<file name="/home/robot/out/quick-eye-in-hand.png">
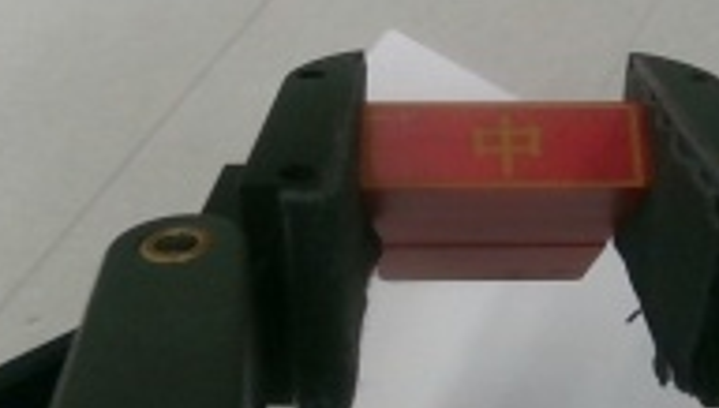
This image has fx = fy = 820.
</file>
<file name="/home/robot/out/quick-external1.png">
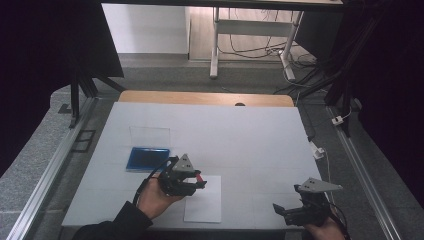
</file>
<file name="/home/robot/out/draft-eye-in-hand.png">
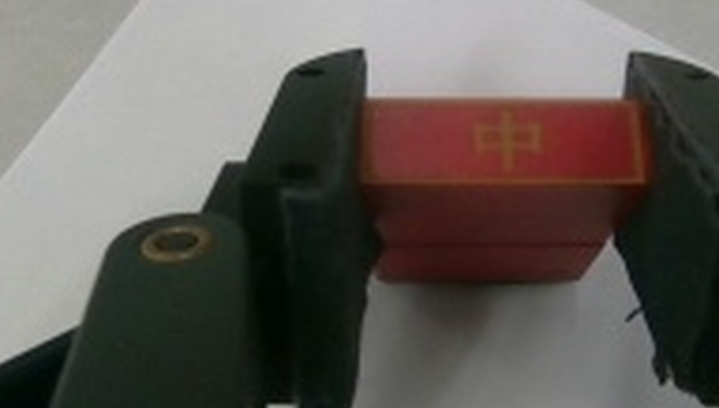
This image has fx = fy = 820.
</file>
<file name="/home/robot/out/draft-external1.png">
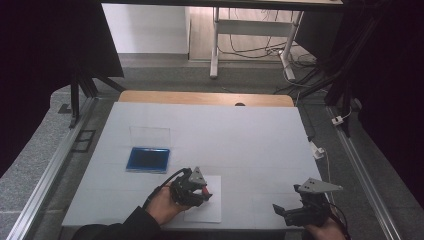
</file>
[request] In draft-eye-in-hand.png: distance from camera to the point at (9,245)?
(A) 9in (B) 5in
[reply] (B) 5in
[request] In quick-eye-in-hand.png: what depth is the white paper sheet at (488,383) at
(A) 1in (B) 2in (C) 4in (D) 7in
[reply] (D) 7in
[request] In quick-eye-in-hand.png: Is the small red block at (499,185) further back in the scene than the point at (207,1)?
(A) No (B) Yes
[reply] (A) No
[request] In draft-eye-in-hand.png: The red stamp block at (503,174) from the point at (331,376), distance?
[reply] 1in.
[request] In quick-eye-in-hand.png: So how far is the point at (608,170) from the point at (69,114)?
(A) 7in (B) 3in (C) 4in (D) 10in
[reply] (A) 7in
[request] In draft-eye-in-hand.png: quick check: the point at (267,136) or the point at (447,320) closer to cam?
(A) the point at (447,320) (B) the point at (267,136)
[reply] (B) the point at (267,136)
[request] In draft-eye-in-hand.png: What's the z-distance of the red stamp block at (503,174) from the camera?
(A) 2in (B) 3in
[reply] (B) 3in
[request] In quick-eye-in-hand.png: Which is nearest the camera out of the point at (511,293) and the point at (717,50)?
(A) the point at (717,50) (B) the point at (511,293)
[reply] (B) the point at (511,293)
